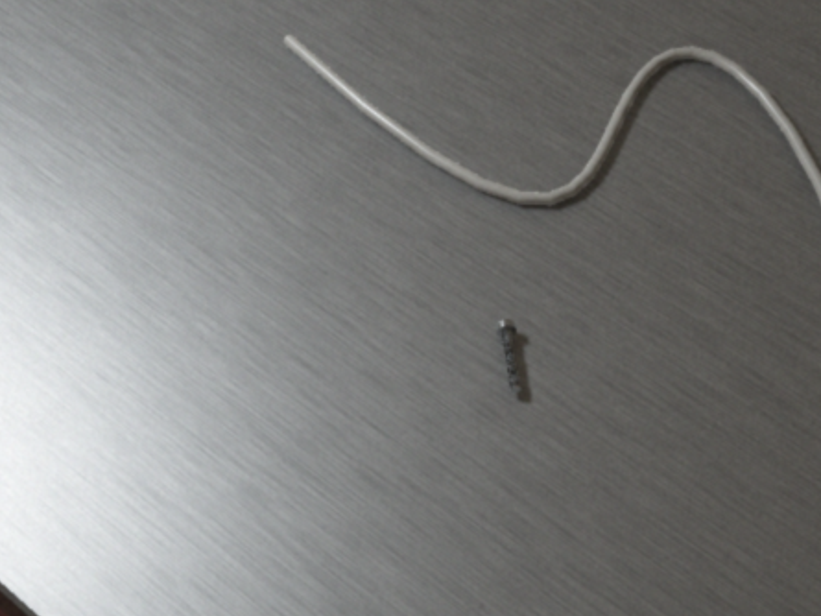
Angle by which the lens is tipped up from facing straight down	37 degrees
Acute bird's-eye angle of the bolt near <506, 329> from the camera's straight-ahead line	4 degrees
